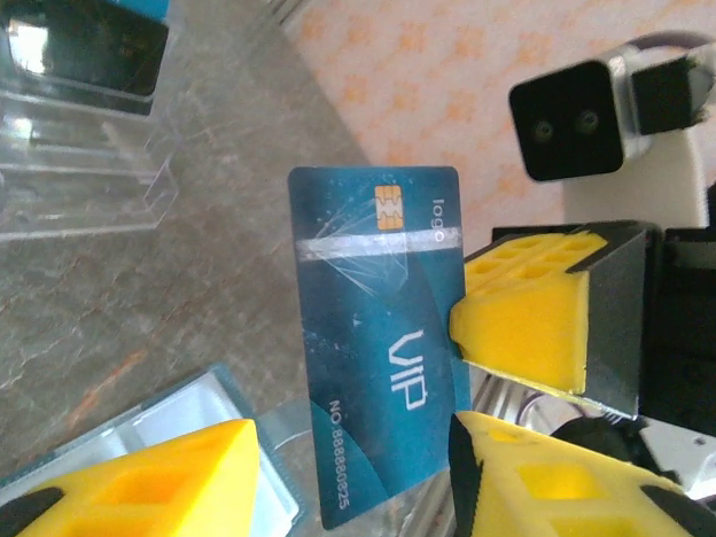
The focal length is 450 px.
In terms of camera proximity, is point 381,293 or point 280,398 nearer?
point 381,293

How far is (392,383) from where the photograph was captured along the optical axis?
115mm

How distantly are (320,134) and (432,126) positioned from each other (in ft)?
0.672

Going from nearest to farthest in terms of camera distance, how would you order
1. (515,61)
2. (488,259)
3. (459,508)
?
(459,508)
(488,259)
(515,61)

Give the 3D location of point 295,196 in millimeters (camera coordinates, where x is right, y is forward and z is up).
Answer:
(-13, 97, 15)

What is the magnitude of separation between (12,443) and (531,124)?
243mm

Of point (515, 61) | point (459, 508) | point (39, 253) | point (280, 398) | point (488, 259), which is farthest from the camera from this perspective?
point (515, 61)

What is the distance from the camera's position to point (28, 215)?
0.230 metres

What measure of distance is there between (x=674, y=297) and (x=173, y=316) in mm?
248

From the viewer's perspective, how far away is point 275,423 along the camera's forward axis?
0.286 m

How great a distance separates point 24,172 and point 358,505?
25.0cm

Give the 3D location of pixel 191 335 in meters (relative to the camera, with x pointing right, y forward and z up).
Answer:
(-0.101, 0.272, -0.041)

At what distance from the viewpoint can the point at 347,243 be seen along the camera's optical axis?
10.5 centimetres

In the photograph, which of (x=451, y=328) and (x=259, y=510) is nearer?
(x=451, y=328)

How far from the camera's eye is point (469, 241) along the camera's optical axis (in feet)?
2.386

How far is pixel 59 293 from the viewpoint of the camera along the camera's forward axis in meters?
0.222

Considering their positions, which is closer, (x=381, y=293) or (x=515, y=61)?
(x=381, y=293)

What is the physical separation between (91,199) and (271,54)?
0.463 metres

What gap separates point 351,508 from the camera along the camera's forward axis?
0.108m

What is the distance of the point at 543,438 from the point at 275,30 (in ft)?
2.566

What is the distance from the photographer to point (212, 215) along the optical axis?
349mm

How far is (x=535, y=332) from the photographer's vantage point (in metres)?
0.122

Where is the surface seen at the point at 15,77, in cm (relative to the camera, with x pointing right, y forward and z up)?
(-15.8, 20.5, 8.8)
